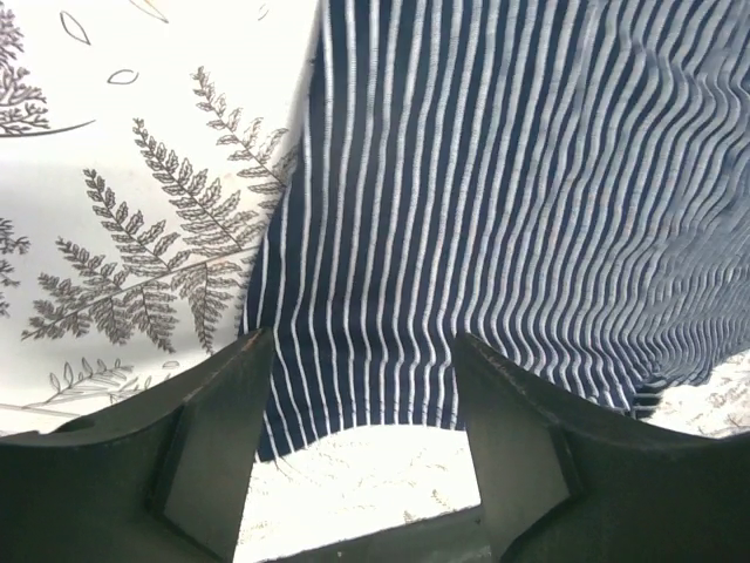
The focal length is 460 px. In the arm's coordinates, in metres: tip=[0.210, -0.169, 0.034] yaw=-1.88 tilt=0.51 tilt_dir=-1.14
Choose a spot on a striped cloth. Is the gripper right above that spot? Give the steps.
Striped cloth: pixel (522, 175)
Going straight down, the gripper lands at: (342, 311)
Offset right in the picture ≈ 0.066 m
Offset up in the picture ≈ 0.042 m
Picture right, in the arm's axes = (cos(yaw), sin(yaw)) = (cos(-1.88), sin(-1.88)) = (-0.304, -0.953)
Picture up, in the arm's axes = (-sin(yaw), cos(yaw)) = (0.953, -0.304)
Move = offset right × picture right + offset up × picture up = 0.066 × (-0.304, -0.953) + 0.042 × (0.953, -0.304) = (0.020, -0.076) m
New position = tip + move = (0.210, -0.169) + (0.020, -0.076) = (0.230, -0.245) m
Length of the move = √(0.020² + (-0.076)²) = 0.079 m
Lined up (within 0.02 m)? 0.079 ≥ 0.02, so no
